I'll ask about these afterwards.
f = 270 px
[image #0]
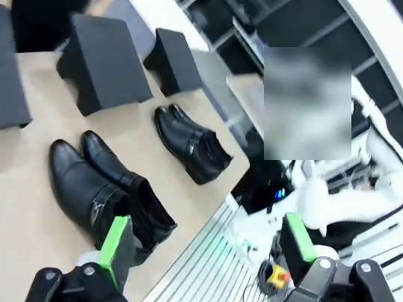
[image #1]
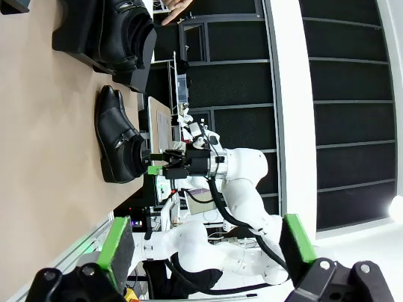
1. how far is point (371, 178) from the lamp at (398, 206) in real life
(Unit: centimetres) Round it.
81 centimeters
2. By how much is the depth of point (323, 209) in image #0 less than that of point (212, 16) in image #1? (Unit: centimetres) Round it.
385 centimeters
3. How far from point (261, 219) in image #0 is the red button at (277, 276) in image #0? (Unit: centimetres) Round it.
27 centimeters
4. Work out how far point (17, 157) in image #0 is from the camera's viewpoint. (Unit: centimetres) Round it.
40 centimeters
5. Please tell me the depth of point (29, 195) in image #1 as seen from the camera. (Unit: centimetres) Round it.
36 centimeters
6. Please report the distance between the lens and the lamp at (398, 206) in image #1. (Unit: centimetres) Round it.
413 centimeters
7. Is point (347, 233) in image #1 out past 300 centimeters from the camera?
Yes
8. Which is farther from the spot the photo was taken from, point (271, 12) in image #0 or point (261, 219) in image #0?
Point (271, 12) in image #0
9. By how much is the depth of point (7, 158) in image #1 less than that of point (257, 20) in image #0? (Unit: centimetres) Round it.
402 centimeters
